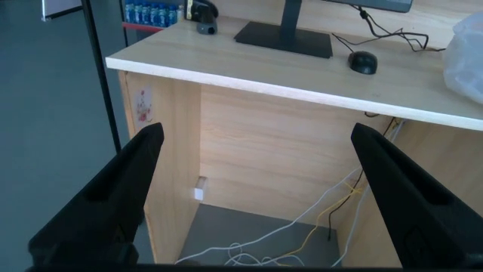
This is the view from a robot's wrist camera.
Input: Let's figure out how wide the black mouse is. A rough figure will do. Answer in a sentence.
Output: I'd estimate 5 centimetres.
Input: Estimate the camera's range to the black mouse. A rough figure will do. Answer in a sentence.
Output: I'd say 50 centimetres.
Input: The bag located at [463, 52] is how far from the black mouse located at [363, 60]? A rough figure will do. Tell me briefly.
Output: Around 17 centimetres, point to point.
